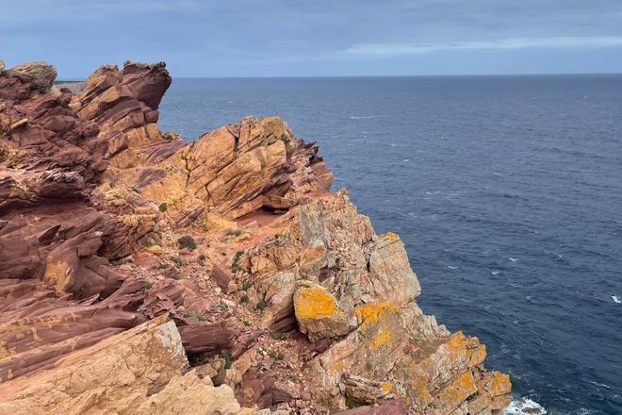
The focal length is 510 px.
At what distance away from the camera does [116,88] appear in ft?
180

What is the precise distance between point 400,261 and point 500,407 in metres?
16.2

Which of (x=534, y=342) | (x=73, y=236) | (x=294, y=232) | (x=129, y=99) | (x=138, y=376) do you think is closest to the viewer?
(x=138, y=376)

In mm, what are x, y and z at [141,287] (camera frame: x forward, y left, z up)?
(25453, 8439, -3973)

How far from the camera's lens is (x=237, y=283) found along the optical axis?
1439 inches

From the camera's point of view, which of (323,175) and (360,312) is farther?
(323,175)

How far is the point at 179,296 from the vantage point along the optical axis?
90.4 ft

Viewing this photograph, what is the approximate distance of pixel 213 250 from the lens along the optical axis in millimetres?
39219

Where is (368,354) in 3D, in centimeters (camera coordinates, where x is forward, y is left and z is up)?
(3666, -416, -1053)

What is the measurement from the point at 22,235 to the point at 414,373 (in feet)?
95.8

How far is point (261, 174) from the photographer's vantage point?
4603 cm

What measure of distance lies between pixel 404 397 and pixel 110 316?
76.3 feet

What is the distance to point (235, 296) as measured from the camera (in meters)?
35.6

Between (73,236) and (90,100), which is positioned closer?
(73,236)

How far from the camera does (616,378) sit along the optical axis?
57844 millimetres

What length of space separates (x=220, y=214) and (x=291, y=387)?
18.4m

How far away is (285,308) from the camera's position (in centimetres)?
3506

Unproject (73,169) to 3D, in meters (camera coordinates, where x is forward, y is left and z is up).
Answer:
(35.03, 16.34, 2.62)

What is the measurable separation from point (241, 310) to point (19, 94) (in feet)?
83.8

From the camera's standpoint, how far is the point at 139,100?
183 feet

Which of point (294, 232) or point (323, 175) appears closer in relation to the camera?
point (294, 232)

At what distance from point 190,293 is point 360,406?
12.5m

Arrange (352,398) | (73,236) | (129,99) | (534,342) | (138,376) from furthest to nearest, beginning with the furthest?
(534,342), (129,99), (352,398), (73,236), (138,376)
